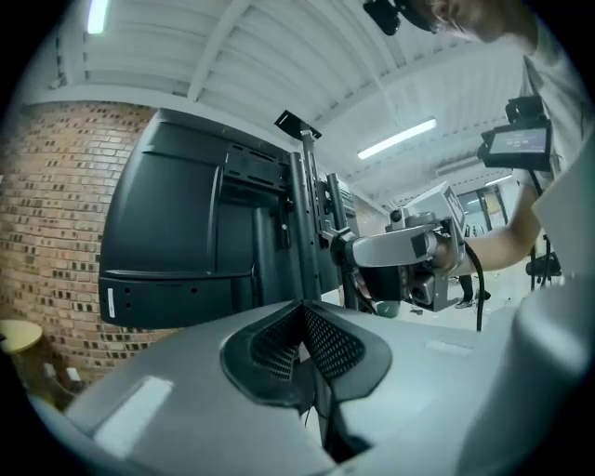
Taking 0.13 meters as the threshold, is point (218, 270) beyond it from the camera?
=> yes
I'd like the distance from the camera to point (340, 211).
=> about 0.542 meters
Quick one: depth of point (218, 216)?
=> about 0.346 meters
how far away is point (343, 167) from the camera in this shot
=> about 2.453 meters
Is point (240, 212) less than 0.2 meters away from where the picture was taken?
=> no
